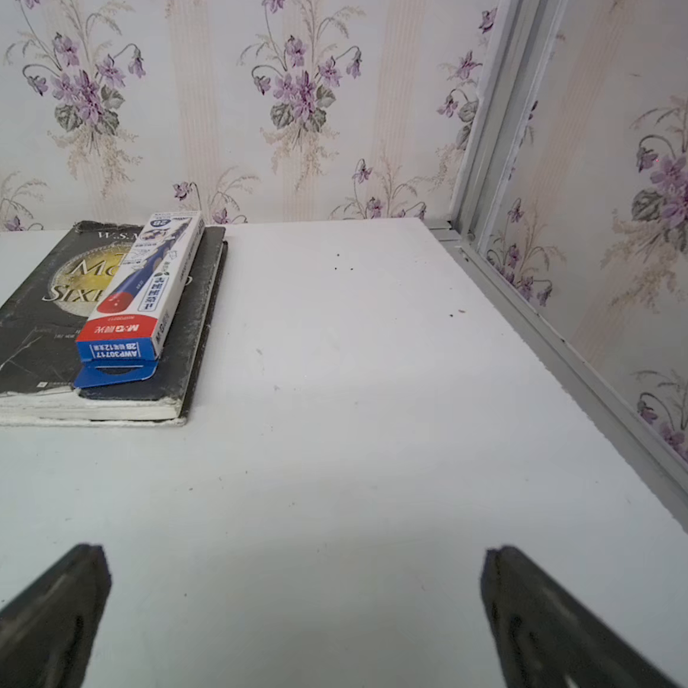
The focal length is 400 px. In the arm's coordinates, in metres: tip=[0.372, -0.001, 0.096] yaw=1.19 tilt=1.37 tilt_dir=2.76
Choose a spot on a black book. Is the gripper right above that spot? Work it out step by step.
Black book: pixel (8, 380)
Where the gripper would land: (284, 686)
Offset right in the picture ≈ -0.168 m
Offset up in the picture ≈ 0.130 m
Picture right, in the arm's axes = (cos(yaw), sin(yaw)) = (cos(1.19), sin(1.19)) = (0.372, 0.928)
Picture up, in the arm's axes = (-sin(yaw), cos(yaw)) = (-0.928, 0.372)
Move = offset right · picture right + offset up · picture up = -0.168 · (0.372, 0.928) + 0.130 · (-0.928, 0.372) = (-0.183, -0.108) m
Goal = tip + move = (0.372, -0.001) + (-0.183, -0.108) = (0.189, -0.109) m
Length of the move = √((-0.183)² + (-0.108)²) = 0.212 m
Lined up (within 0.02 m)? 0.212 ≥ 0.02, so no
